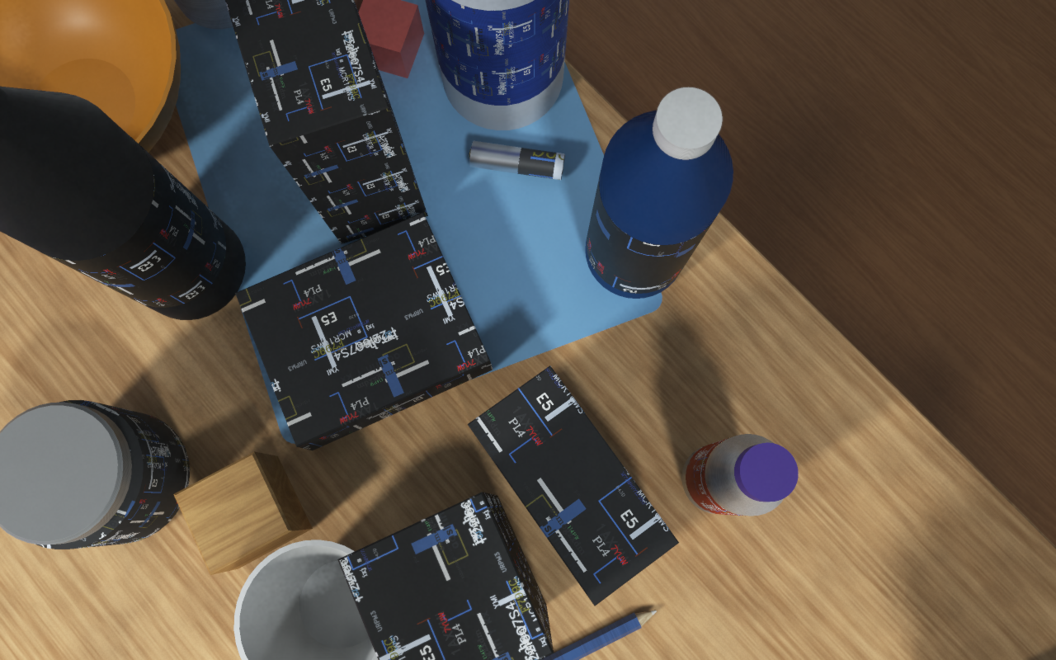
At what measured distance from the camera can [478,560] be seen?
385mm

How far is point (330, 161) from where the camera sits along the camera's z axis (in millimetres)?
480

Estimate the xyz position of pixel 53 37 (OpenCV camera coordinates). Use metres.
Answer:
(-0.342, -0.210, 0.628)

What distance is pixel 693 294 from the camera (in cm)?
60.1

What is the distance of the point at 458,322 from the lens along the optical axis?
0.55 m

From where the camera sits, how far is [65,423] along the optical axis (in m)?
0.49

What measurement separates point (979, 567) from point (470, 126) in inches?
17.79

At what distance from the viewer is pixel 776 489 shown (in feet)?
1.47

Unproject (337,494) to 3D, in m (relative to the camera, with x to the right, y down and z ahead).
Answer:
(-0.125, 0.109, 0.576)

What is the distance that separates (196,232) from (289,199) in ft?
0.35

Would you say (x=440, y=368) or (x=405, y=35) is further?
(x=405, y=35)

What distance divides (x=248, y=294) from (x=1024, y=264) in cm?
115.3

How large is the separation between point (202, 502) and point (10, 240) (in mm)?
252

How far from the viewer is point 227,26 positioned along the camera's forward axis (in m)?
0.64

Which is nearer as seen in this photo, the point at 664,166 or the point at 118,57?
the point at 664,166

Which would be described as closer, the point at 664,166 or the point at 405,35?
the point at 664,166

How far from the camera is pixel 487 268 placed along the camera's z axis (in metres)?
0.60
